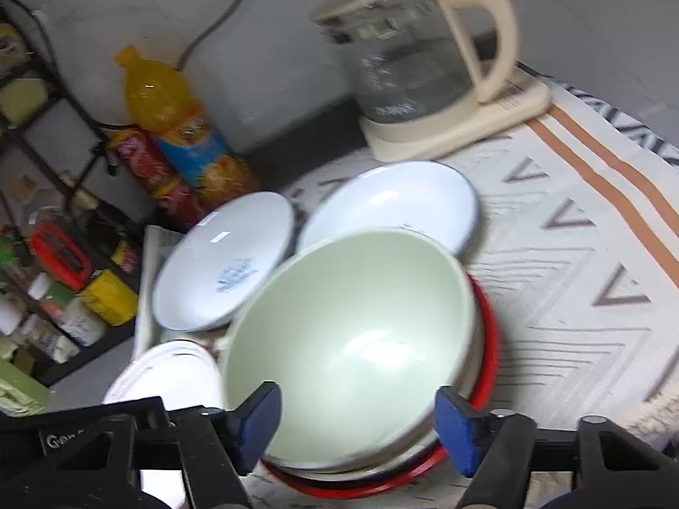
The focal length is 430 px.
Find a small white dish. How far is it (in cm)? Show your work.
Position in the image: (234, 250)
Opposite edges: (164, 326), (282, 195)
Span in pixels = sqrt((282 - 164)**2 + (326 - 195)**2) = 176 px
Actual span ~ 20.7 cm
Distance = focal length * actual span / span in pixels = 430 * 20.7 / 176 = 50.6 cm
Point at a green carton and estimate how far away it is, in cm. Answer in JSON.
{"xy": [19, 391], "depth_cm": 51.9}
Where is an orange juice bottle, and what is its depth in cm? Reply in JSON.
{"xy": [161, 103], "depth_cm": 45.7}
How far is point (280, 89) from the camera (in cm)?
56.6
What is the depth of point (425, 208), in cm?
41.4
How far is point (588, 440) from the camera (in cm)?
7.6
